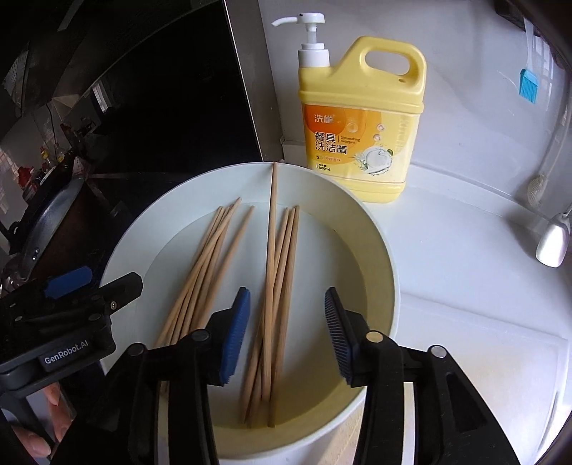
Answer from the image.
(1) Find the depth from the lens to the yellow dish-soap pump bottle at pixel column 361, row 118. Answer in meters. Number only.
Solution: 0.19
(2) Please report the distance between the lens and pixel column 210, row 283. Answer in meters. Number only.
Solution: 0.23
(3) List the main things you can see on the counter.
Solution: Basin, wooden chopsticks, pump jug
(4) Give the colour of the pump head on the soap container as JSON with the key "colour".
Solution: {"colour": "white"}
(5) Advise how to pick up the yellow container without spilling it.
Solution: Grip it firmly by its moulded handle and keep it upright, without pressing the pump.
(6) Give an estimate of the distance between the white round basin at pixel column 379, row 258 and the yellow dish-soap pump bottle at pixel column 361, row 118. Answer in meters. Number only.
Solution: 0.14
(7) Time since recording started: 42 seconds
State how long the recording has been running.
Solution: 42 seconds
